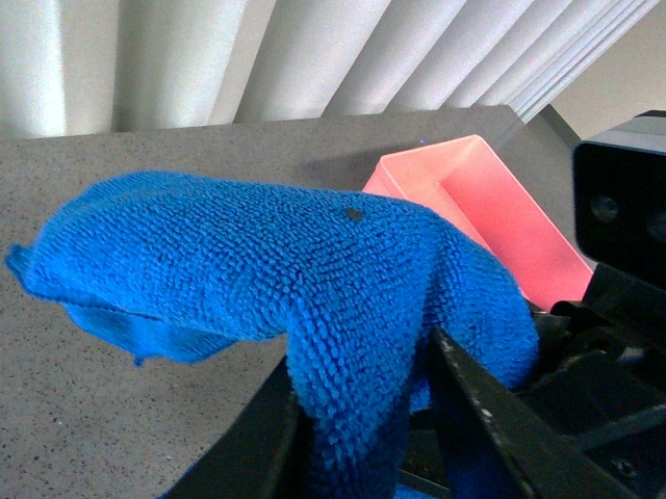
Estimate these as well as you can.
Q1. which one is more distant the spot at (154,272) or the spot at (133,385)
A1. The spot at (133,385) is more distant.

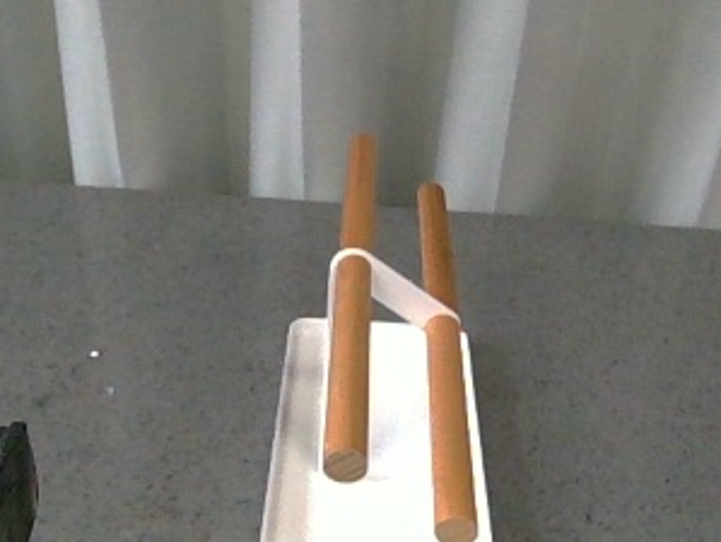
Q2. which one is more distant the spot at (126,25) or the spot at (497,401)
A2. The spot at (126,25) is more distant.

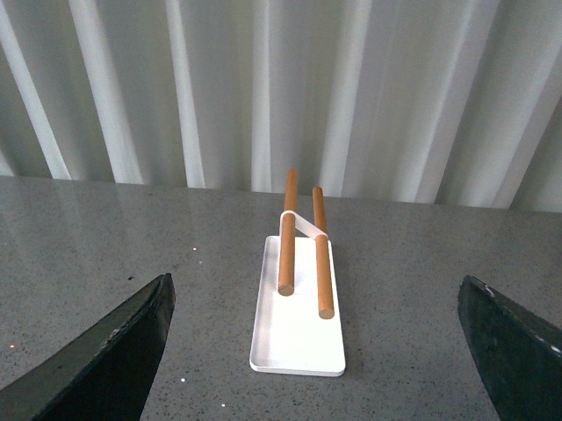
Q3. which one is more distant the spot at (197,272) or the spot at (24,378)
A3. The spot at (197,272) is more distant.

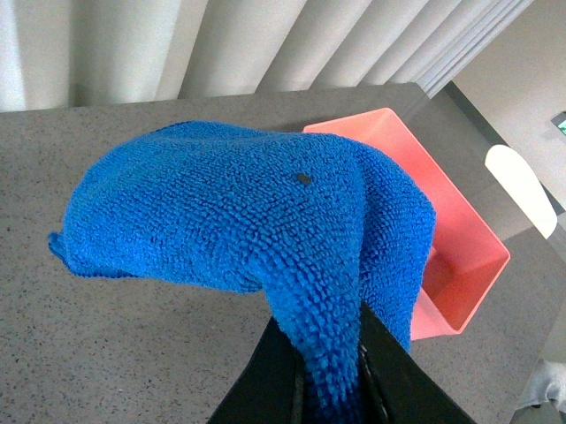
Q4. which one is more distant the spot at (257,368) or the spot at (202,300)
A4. The spot at (202,300) is more distant.

